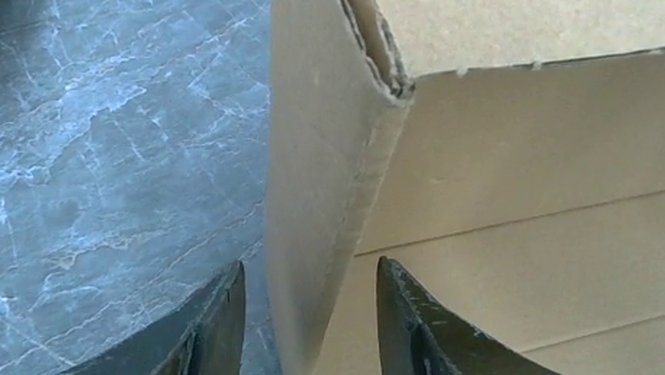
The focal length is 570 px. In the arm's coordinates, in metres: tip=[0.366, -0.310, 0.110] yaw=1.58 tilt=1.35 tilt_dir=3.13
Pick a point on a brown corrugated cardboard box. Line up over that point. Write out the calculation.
Brown corrugated cardboard box: pixel (523, 53)
Going straight down, the gripper lands at: (309, 277)
Offset right in the image ≈ 0.024 m
Offset up in the image ≈ 0.007 m
Image right, in the arm's axes = (cos(yaw), sin(yaw)) = (cos(1.58), sin(1.58)) = (-0.009, 1.000)
Image up, in the arm's axes = (-sin(yaw), cos(yaw)) = (-1.000, -0.009)
Move = offset right × image right + offset up × image up = 0.024 × (-0.009, 1.000) + 0.007 × (-1.000, -0.009) = (-0.007, 0.024) m
New position = tip + move = (0.366, -0.310) + (-0.007, 0.024) = (0.359, -0.286) m
Distance to move = √((-0.007)² + 0.024²) = 0.025 m
Lined up already (within 0.02 m)? 0.025 ≥ 0.02, so no
